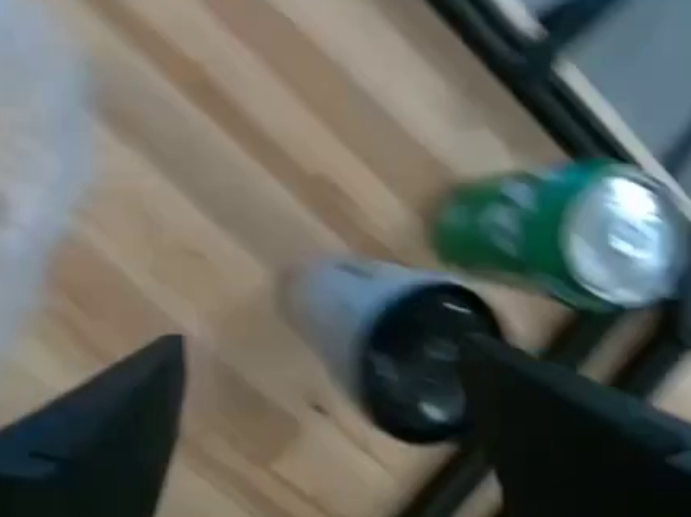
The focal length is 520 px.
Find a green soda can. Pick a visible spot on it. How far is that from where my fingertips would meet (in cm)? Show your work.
Where the fingertips would meet: at (329, 355), depth ≈ 10.9 cm
Green soda can: at (573, 228), depth ≈ 20.8 cm
Forward = object depth - fingertip depth = 20.8 - 10.9 = 9.9 cm
Right of the fingertips ≈ 10.8 cm
Down from the fingertips ≈ -3.4 cm
Straight-line distance = sqrt(forward^2 + right^2 + down^2) = sqrt(9.9^2 + 10.8^2 + (-3.4)^2) = 15.0 cm
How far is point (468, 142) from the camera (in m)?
0.327
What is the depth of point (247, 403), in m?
0.322
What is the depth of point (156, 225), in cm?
30.5
